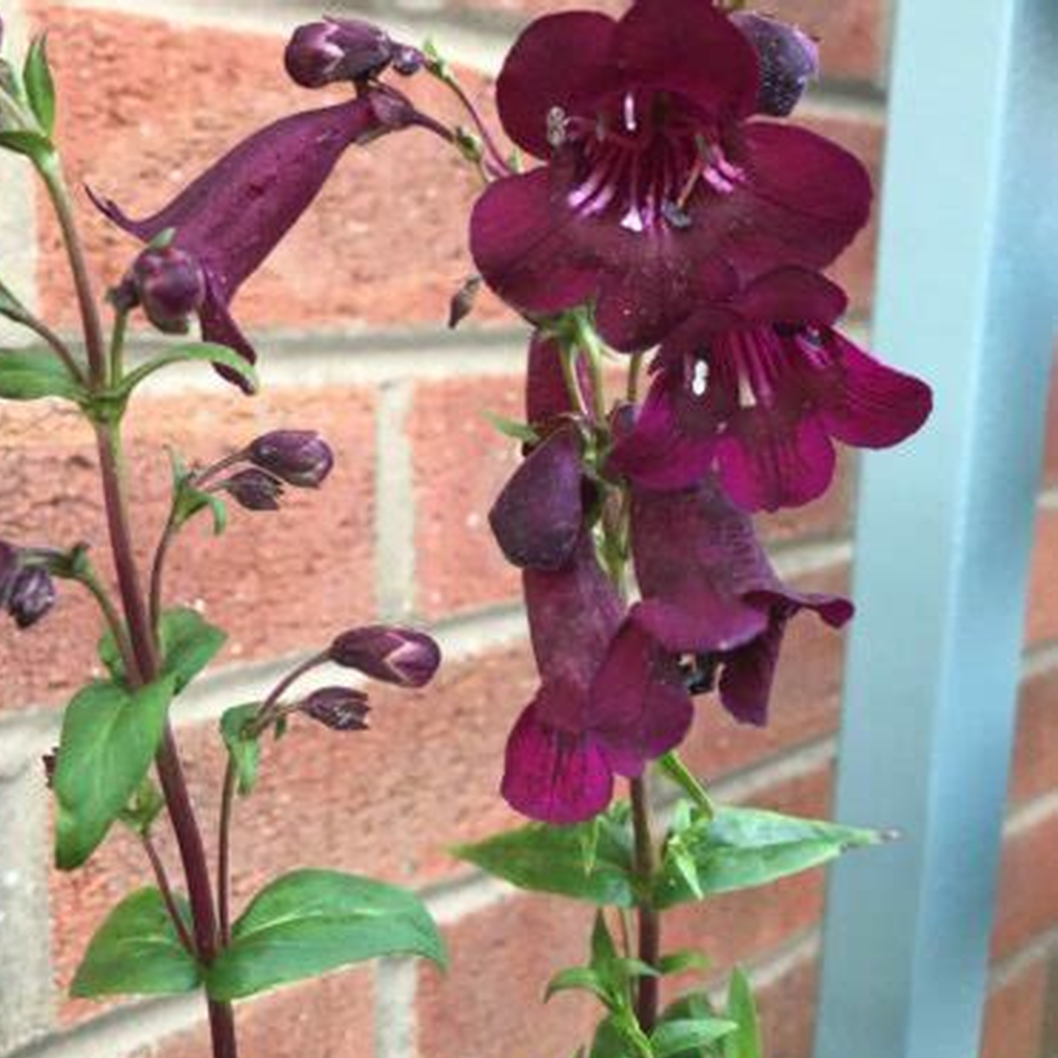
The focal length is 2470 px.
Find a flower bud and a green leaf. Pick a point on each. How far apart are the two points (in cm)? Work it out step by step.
Flower bud: pixel (346, 52), depth: about 36.1 cm
Green leaf: pixel (320, 931), depth: about 39.2 cm
Offset across the image: about 13.3 cm
Depth offset = 39.2 - 36.1 = 3.1 cm
Straight-line distance = sqrt(offset across the image^2 + depth offset^2) = sqrt(13.3^2 + 3.1^2) = 13.7 cm
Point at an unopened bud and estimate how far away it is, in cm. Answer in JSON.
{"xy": [389, 654], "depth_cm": 38.4}
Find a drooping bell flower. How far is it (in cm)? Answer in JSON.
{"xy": [260, 201], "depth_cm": 37.5}
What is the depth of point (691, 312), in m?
0.34
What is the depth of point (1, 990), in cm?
48.3
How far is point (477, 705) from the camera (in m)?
0.58
